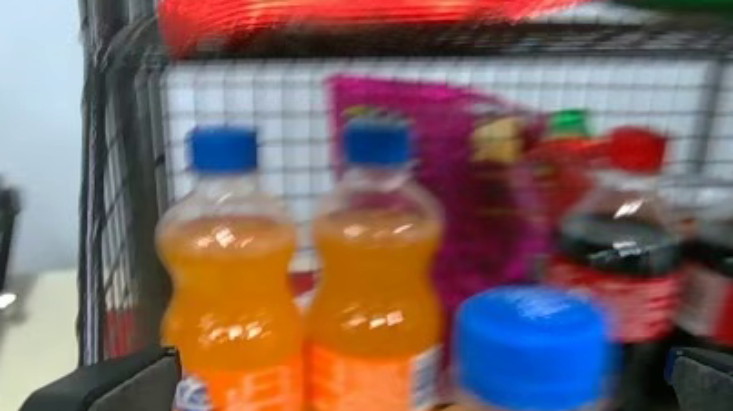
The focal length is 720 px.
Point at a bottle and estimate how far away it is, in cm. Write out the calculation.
Position in the image: (226, 239)
Opposite edges: (166, 313), (295, 305)
Span in the image = √((295 − 166)² + (313 − 305)²) = 129 px
True span ≈ 5.8 cm
Distance = focal length × true span ÷ span in the image = 720 × 5.8 ÷ 129 = 32.4 cm
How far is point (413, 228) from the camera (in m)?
0.316
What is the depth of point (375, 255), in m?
0.317
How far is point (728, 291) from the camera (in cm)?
32.3
